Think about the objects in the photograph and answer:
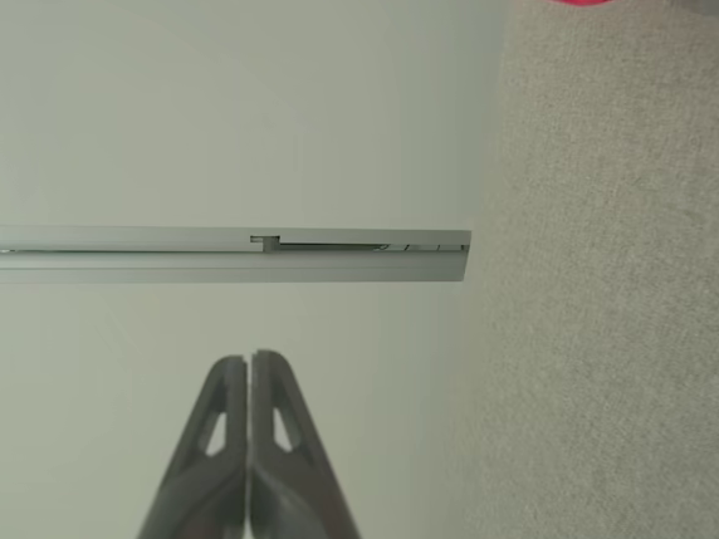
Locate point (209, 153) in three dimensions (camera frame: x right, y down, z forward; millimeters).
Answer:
(-171, -131, 685)

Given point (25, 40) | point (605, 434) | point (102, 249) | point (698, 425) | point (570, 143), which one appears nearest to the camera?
point (698, 425)

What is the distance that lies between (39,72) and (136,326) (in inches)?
12.31

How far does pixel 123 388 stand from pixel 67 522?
0.249 metres

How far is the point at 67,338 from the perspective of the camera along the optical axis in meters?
0.728

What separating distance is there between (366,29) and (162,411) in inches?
20.69

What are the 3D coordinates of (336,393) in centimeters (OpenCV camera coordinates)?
(-3.5, 16.5, 82.7)

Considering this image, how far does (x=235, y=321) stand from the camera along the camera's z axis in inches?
30.14

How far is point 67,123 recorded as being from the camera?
0.645 meters

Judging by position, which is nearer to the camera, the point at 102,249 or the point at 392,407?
the point at 102,249

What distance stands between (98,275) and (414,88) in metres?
0.420

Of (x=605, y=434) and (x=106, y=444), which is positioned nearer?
(x=605, y=434)

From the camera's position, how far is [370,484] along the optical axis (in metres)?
0.889

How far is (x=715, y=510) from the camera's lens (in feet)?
0.635

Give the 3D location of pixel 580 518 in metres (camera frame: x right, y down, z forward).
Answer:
(0.085, 0.099, 0.260)

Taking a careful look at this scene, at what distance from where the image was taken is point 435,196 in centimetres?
74.9

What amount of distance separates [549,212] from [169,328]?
56.2cm

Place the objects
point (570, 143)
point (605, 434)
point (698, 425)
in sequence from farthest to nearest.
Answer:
1. point (570, 143)
2. point (605, 434)
3. point (698, 425)

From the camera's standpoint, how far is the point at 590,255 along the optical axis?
265mm

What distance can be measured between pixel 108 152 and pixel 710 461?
2.075ft

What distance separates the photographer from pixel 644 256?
0.763 ft

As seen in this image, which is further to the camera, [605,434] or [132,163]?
[132,163]

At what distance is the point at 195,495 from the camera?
72 millimetres
